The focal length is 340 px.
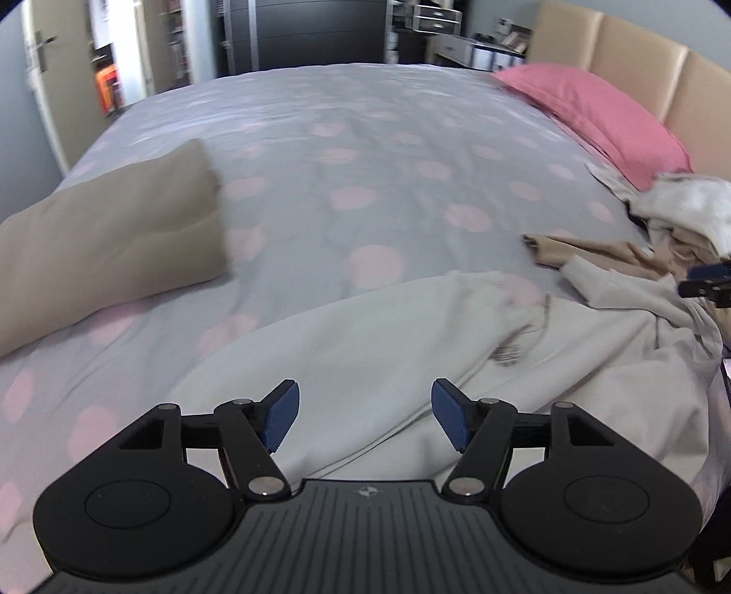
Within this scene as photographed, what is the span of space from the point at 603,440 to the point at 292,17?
8.152 ft

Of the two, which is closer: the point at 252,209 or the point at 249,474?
the point at 249,474

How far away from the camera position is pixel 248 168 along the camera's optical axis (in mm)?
551

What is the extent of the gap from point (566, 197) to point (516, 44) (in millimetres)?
1624

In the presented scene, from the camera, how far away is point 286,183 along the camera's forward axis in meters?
0.517

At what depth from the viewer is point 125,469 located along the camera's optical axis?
5.5cm

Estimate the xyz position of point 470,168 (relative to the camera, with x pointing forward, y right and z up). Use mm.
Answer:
(595, 192, 259)

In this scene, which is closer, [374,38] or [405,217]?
[405,217]

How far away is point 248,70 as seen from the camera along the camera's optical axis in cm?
180.5

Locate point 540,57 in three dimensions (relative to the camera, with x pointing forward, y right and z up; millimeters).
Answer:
(1261, 883, 1281)

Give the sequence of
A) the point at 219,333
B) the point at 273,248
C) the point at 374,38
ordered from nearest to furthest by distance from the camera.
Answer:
the point at 219,333
the point at 273,248
the point at 374,38

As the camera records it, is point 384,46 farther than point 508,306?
Yes

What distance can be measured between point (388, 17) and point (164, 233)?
92.69 inches

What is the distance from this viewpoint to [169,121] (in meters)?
0.768

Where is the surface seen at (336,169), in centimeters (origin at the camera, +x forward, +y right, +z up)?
(55.4, -5.8, 23.2)

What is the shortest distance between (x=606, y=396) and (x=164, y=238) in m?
0.522

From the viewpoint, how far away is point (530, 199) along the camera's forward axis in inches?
21.45

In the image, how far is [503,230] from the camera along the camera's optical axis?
18.50 inches

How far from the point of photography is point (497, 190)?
0.551 metres

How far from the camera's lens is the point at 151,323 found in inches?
12.77

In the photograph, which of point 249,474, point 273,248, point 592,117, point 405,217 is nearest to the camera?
point 249,474

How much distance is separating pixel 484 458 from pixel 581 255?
473 mm

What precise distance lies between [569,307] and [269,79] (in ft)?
3.948
